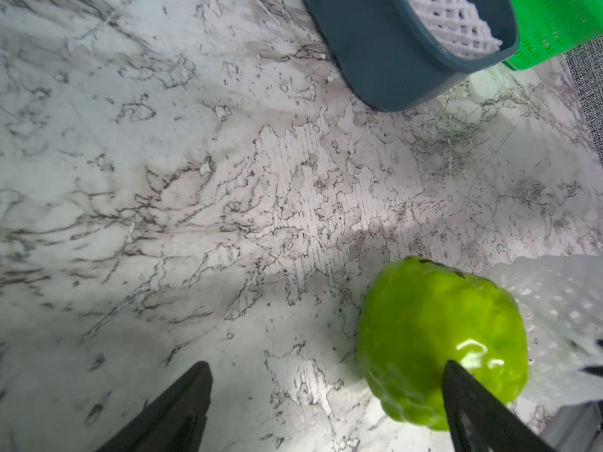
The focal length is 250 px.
[request] How should I move — left/right, up/down — so the gripper aims at the dark blue bin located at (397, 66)? [cm]
[reply] 4.7 right, then 10.2 up
[request] What's the planar correction from the current tool axis to the fruit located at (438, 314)? [cm]
[reply] 4.4 right, then 1.9 up
[request] What is the forward (approach-axis) distance from the jaw tips to the dark blue bin? [cm] Just the number.
[reply] 11.7
[request] Find the depth of the fruit. [cm] Just the number.
[reply] 9.5
